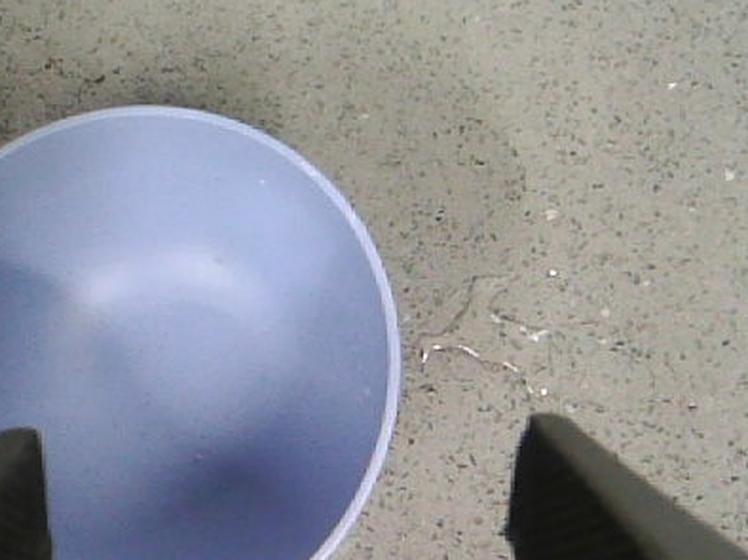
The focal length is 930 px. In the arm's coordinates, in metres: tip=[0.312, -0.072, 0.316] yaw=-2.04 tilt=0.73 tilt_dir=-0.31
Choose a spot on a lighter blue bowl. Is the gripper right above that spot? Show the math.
Lighter blue bowl: pixel (147, 285)
Spot straight below the gripper: (378, 545)
Gap right in the picture ≈ -0.074 m
Gap up in the picture ≈ 0.089 m
Picture right, in the arm's axes = (cos(yaw), sin(yaw)) = (cos(-2.04), sin(-2.04)) = (-0.452, -0.892)
Picture up, in the arm's axes = (-sin(yaw), cos(yaw)) = (0.892, -0.452)
Move = gap right × picture right + gap up × picture up = -0.074 × (-0.452, -0.892) + 0.089 × (0.892, -0.452) = (0.113, 0.026) m
New position = tip + move = (0.312, -0.072) + (0.113, 0.026) = (0.425, -0.046) m
Distance to move = √(0.113² + 0.026²) = 0.116 m
Lined up (within 0.02 m)? 0.116 ≥ 0.02, so no
